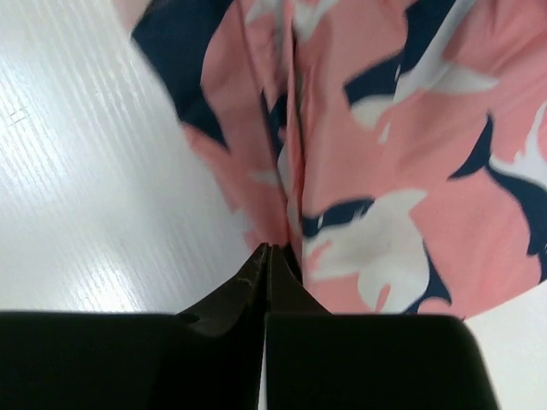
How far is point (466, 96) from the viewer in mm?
176

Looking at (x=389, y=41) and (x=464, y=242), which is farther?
(x=464, y=242)

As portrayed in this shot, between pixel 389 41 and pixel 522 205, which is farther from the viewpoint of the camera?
pixel 522 205

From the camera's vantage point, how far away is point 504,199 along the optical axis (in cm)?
19.8

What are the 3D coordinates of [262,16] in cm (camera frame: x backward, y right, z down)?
(-15.3, -0.5, -8.0)

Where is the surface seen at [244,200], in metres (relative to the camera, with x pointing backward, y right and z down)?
(-0.178, -0.014, -0.002)

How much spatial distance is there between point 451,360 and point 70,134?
181 mm

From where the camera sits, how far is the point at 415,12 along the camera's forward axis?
0.162 meters

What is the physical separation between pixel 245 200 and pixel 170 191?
39 millimetres

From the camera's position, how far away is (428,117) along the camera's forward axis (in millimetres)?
178

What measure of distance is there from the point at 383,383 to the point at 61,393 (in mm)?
27

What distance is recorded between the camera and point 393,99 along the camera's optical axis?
171 mm

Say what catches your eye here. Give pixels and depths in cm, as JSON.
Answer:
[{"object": "shorts", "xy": [404, 171], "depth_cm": 18.5}]

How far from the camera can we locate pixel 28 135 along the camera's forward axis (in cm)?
16.5

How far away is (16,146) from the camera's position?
165mm

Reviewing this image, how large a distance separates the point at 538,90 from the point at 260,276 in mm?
177

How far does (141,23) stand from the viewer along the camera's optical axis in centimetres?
15.6
